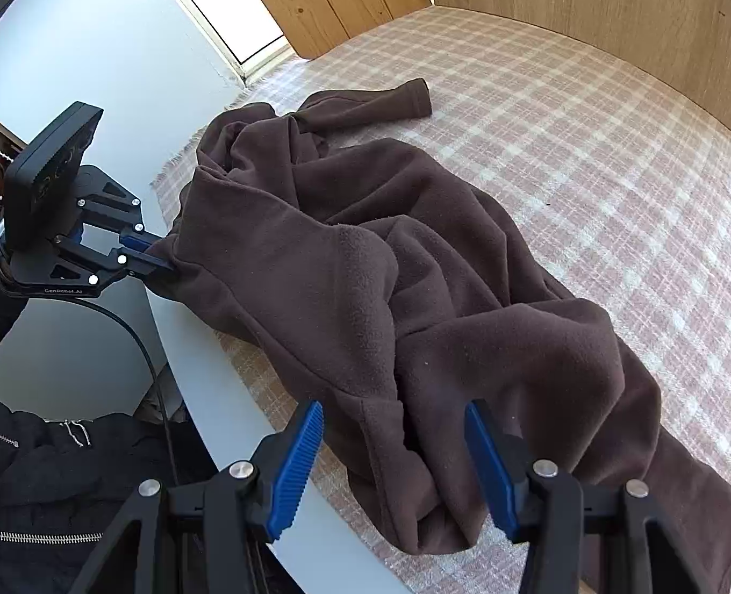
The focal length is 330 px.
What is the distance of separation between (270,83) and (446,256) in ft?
1.53

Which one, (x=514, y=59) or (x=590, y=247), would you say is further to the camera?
(x=514, y=59)

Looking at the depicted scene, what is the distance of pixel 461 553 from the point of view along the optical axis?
148 mm

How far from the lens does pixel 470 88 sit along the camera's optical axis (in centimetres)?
27.8

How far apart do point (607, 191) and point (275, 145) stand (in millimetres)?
267

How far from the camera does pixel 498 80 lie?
10.64 inches

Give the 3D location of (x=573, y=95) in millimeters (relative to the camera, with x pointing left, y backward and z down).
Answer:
(-200, -233, -207)

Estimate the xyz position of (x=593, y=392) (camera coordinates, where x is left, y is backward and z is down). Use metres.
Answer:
(-0.093, -0.107, 0.038)

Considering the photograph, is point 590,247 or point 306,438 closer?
point 306,438

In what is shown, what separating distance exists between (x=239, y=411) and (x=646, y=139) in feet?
1.42

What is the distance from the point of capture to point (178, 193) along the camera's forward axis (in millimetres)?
413

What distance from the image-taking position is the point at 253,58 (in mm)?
459

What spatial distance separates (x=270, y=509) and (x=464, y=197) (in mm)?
186

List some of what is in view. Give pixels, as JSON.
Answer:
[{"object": "brown fleece", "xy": [391, 294]}]

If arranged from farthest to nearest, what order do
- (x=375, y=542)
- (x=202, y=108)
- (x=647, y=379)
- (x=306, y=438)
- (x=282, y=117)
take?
1. (x=202, y=108)
2. (x=282, y=117)
3. (x=375, y=542)
4. (x=647, y=379)
5. (x=306, y=438)

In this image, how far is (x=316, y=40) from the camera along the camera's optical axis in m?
0.39

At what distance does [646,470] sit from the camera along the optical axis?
110mm

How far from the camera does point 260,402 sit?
0.24 m
